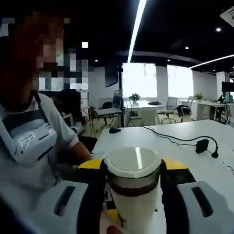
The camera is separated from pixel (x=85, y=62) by 3.3m.
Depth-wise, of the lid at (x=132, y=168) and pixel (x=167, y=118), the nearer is the lid at (x=132, y=168).
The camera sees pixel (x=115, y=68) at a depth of 1.1m.
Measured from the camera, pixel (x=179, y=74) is 4.5m away.
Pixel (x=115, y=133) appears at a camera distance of 0.8m.
